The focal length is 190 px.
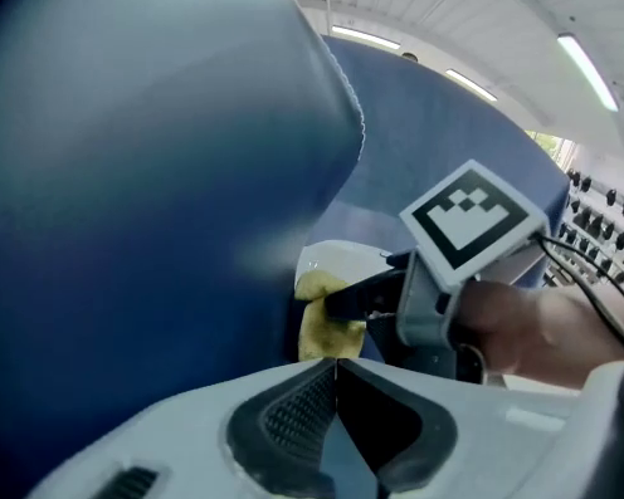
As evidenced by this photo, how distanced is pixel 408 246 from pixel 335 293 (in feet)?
0.843

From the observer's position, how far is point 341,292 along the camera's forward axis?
0.546 ft

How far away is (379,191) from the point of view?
305mm

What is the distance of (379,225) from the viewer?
1.126ft

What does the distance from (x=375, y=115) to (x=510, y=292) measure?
0.904ft

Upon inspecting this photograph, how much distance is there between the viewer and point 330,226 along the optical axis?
35.4cm

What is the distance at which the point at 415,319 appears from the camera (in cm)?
8.7

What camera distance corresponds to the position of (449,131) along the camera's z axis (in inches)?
8.86

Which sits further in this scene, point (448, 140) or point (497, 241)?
point (448, 140)

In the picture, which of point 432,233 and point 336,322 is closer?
point 432,233

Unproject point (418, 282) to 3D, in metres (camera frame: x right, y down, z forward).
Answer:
(0.058, 0.018, 0.093)

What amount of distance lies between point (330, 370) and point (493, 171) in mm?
397

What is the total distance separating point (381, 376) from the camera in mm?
73

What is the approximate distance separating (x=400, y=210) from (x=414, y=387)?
311 millimetres

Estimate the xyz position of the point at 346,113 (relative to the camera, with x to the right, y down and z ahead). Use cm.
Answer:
(3.0, -13.3, 16.3)

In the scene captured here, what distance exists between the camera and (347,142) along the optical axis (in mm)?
181

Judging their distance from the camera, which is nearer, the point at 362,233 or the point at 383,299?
the point at 383,299
